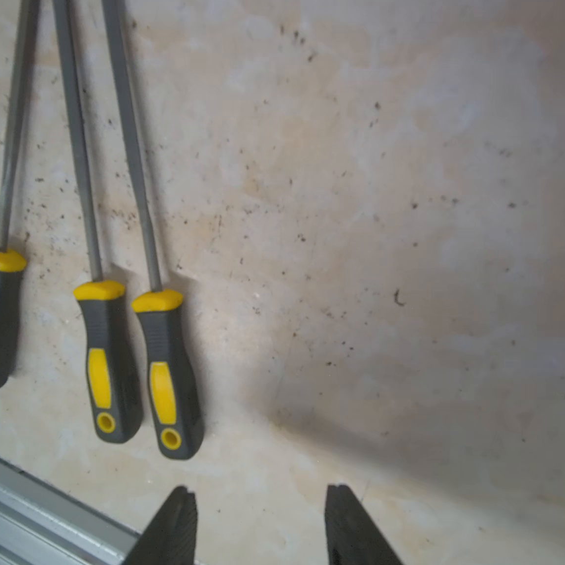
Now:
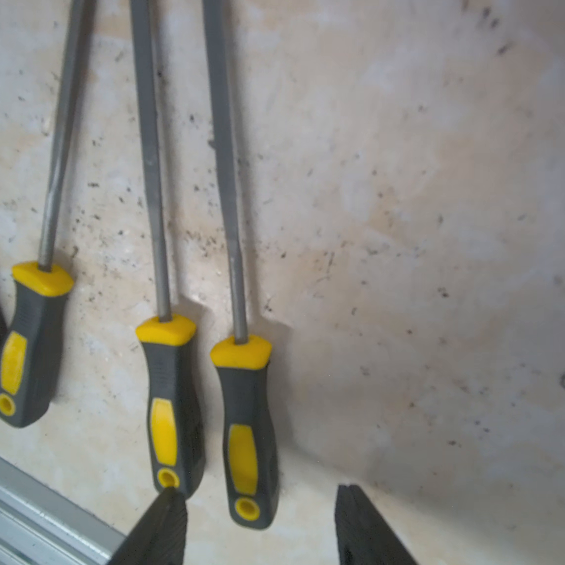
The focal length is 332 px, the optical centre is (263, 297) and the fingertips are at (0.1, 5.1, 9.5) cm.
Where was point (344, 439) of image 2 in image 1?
[249, 373]
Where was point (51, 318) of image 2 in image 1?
[7, 292]
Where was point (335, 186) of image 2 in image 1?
[215, 164]
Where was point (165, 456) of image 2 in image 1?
[102, 400]
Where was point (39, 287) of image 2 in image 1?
out of view
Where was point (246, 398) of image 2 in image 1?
[162, 338]
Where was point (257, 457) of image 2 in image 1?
[173, 389]
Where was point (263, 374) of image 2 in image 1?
[176, 318]
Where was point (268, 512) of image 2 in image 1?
[190, 442]
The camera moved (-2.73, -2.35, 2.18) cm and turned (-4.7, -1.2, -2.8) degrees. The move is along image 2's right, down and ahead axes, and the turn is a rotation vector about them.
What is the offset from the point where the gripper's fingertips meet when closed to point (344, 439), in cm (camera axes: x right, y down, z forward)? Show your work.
Match in image 1: (249, 373)
Lens distortion: small
With the camera's turn undone = (249, 373) rotated by (4.7, 1.2, 2.8) degrees = (253, 344)
Parallax in y = 344 - 439 = -95 px
Pixels from centre = 344 - 297 = 47 px
Depth = (focal length * move down - pixels from centre * move ahead) / parallax = (332 * (-2.35) - 47 * 2.18) / (-95) = (-780.2 - 102.46) / (-95) = -882.66 / (-95) = 9.3 cm
Right of the camera: about 2.3 cm
Down from the camera: about 3.7 cm
From the fingertips = (right, down, depth) - fingertips = (2.3, 3.7, 9.3) - (0.1, 5.1, 9.5) = (2.2, -1.4, -0.2) cm
Between the fingers? maybe
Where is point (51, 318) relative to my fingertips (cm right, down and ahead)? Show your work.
Match in image 1: (7, 292)
Lens distortion: small
With the camera's turn undone = (7, 292) rotated by (4.7, 1.2, 2.8) degrees = (18, 253)
Parallax in y = 253 - 318 = -65 px
Pixels from centre = 253 - 297 = -44 px
Depth = (focal length * move down - pixels from centre * move ahead) / parallax = (332 * (-2.35) - (-44) * 2.18) / (-65) = (-780.2 - (-95.92)) / (-65) = -684.28 / (-65) = 10.5 cm
Right of the camera = (x - centre x) * depth / focal length = (51 - 263) * 10.5 / 332 = -6.7 cm
Down from the camera = (y - centre y) * depth / focal length = (318 - 297) * 10.5 / 332 = 0.7 cm
From the fingertips = (right, down, depth) - fingertips = (-6.7, 0.7, 10.5) - (0.1, 5.1, 9.5) = (-6.8, -4.4, 1.0) cm
Between the fingers? no
